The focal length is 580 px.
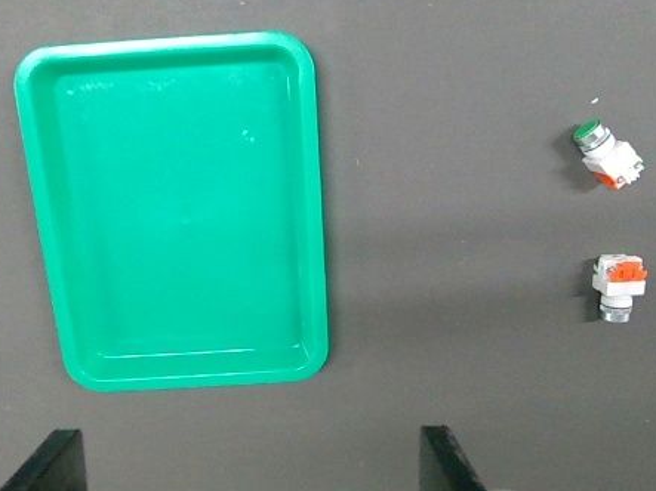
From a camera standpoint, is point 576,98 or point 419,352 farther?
point 419,352

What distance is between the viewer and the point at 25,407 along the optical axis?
0.592 meters

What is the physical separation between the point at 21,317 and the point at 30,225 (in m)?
0.099

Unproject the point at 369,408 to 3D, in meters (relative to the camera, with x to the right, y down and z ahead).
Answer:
(0.044, 0.176, 0.619)

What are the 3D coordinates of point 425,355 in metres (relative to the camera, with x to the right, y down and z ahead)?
(0.101, 0.115, 0.607)

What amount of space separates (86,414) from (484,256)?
450mm

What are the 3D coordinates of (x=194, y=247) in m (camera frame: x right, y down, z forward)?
(-0.132, 0.002, 0.558)

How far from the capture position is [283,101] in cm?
52.7

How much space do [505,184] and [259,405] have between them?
339 mm

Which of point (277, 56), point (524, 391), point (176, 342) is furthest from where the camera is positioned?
point (524, 391)

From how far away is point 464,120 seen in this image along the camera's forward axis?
21.49 inches

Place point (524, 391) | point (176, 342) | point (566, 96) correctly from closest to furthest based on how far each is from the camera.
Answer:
point (566, 96), point (176, 342), point (524, 391)

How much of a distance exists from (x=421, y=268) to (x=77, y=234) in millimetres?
340

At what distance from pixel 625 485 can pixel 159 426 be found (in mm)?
528

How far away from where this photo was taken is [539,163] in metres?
0.562

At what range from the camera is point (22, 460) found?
60.9 centimetres

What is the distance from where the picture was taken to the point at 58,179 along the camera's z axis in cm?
52.0

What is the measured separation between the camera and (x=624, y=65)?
0.543m

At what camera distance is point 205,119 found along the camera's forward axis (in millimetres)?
527

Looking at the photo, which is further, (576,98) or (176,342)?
(176,342)

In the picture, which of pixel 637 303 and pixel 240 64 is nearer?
pixel 240 64

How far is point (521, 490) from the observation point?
659mm

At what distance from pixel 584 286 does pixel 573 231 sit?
2.37 inches
